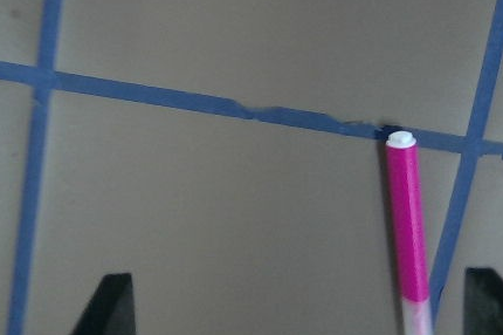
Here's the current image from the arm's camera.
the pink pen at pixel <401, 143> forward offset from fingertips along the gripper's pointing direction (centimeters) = 13.4
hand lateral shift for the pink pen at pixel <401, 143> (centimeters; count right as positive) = 6.6
